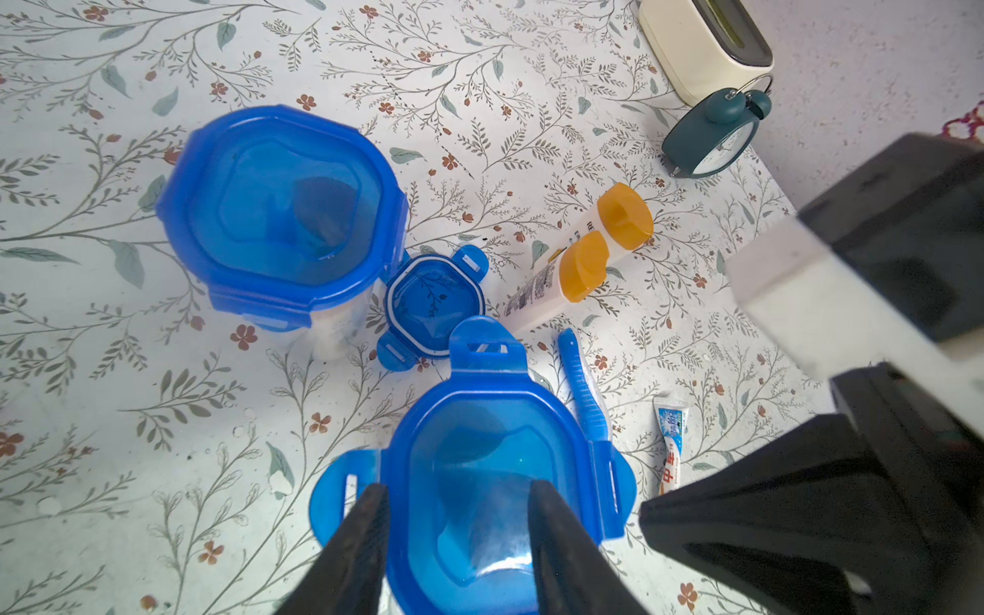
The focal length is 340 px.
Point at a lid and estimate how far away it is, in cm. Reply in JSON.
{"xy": [282, 206], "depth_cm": 14.2}
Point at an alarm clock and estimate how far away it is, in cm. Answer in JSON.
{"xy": [712, 133], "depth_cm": 39.4}
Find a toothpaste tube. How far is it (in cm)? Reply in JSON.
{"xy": [671, 411], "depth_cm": 31.6}
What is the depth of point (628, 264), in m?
0.368
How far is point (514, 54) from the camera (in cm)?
42.1
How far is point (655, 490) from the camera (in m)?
0.297
